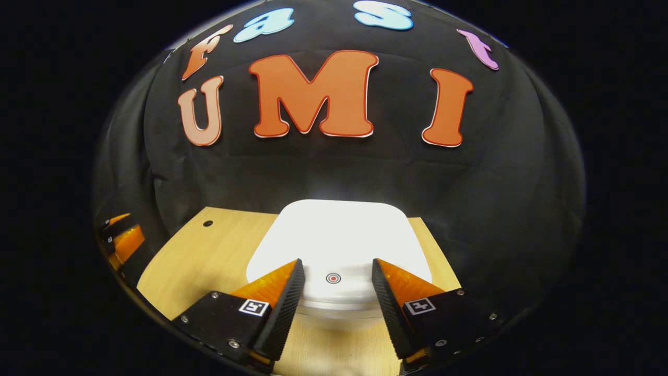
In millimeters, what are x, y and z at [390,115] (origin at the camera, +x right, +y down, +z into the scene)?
(151, -257, 368)

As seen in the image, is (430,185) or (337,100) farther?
(430,185)

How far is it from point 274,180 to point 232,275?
1.191 feet

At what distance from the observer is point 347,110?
0.372 metres

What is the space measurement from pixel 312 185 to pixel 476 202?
0.625 meters

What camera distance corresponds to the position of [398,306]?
0.078 meters

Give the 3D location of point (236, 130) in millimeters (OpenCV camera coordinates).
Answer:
(-292, -257, 426)

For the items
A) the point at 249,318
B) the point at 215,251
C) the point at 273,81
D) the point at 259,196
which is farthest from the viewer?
the point at 259,196

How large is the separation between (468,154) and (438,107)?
0.661ft

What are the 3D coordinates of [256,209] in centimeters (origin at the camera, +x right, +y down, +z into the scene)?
(-29.5, 2.3, 63.7)

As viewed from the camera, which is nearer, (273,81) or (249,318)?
(249,318)

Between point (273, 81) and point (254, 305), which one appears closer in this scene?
point (254, 305)

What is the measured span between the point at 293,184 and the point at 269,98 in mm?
311

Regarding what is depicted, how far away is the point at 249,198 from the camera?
60.0 centimetres

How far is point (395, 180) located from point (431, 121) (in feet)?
0.757

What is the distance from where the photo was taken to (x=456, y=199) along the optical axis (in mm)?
505

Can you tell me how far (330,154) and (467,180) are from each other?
0.479 metres

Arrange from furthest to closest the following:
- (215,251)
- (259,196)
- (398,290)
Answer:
(259,196) → (215,251) → (398,290)

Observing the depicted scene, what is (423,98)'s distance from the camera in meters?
0.317

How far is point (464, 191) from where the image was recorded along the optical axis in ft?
1.579

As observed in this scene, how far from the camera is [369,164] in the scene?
0.470m

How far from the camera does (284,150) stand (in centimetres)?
46.5

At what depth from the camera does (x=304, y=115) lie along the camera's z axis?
1.274 feet
